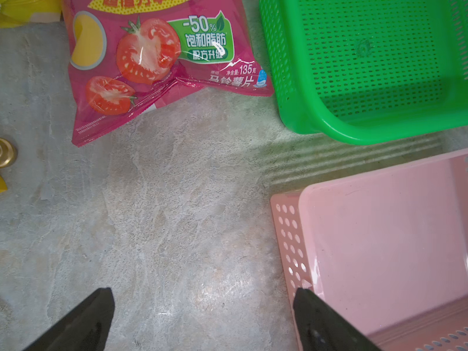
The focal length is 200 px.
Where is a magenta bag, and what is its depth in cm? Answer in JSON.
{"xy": [150, 50], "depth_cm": 15.7}
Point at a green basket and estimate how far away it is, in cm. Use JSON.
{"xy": [382, 68], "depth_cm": 30.0}
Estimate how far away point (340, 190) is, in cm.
27.8
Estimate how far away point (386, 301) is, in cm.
28.1
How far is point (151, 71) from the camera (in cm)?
16.7
